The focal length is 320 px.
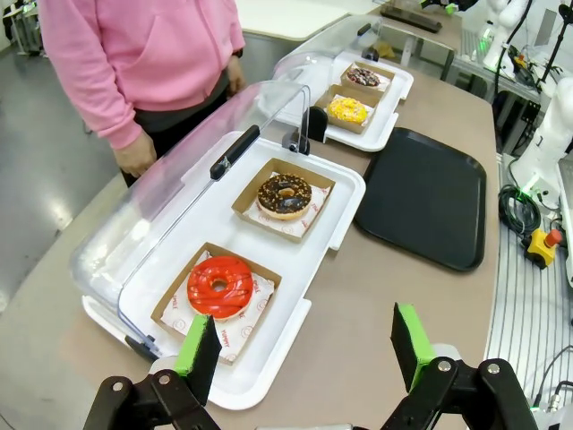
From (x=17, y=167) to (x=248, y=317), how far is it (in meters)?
2.39

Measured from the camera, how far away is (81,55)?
457mm

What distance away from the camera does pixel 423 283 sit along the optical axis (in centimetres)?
49.2

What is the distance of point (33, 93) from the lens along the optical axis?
2389 millimetres

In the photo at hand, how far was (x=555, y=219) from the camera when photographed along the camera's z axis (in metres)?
0.77

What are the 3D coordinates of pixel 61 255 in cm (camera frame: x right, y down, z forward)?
(-101.2, 16.1, 121.2)

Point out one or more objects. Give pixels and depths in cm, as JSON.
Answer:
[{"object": "red donut", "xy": [219, 285], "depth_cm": 44.5}]

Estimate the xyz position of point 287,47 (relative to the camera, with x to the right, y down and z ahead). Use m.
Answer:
(0.006, -0.662, 1.125)

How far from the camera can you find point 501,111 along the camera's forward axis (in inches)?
71.22

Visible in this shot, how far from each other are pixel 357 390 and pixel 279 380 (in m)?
0.11

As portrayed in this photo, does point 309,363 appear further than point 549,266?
No

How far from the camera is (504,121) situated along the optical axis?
185.6cm

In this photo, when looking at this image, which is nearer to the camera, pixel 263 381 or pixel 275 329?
pixel 263 381

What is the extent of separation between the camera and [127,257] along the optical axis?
28.3 cm

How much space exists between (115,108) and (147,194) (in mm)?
379

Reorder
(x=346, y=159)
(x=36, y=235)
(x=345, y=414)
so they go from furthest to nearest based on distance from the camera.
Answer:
(x=36, y=235) > (x=346, y=159) > (x=345, y=414)

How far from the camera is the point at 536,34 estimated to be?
1382mm

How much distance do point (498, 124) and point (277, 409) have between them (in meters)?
2.32
